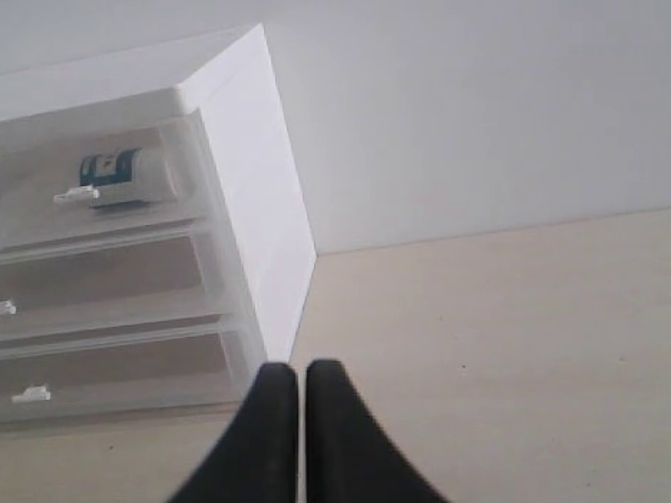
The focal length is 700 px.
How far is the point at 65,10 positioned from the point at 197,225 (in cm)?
31.0

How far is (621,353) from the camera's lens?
48.7 cm

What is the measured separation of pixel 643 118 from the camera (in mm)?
625

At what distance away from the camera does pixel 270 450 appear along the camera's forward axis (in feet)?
0.286

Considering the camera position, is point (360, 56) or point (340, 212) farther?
point (340, 212)

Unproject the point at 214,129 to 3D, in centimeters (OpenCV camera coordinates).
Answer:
(-7.8, -7.9, 45.1)

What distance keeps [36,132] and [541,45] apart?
412 millimetres

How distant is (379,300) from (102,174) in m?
0.268

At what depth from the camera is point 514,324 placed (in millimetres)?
544

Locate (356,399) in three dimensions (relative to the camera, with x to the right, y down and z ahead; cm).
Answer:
(0.3, 2.1, 10.1)

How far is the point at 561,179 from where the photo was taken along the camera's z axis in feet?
2.160

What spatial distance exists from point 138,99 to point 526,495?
1.018 feet

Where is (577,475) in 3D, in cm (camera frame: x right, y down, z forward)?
(13.1, 12.1, 39.9)

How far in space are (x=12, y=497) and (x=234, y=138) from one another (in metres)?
0.284

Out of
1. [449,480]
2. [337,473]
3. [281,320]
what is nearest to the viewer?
[337,473]

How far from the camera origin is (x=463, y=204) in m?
0.678

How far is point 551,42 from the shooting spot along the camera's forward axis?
1.974ft

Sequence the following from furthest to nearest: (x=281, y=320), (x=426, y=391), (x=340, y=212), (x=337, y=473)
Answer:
(x=340, y=212) > (x=281, y=320) > (x=426, y=391) > (x=337, y=473)

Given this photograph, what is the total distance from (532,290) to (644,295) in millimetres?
81

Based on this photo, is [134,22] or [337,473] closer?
[337,473]

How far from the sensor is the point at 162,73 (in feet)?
1.512

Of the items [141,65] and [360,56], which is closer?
[141,65]

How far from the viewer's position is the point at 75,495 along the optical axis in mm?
465
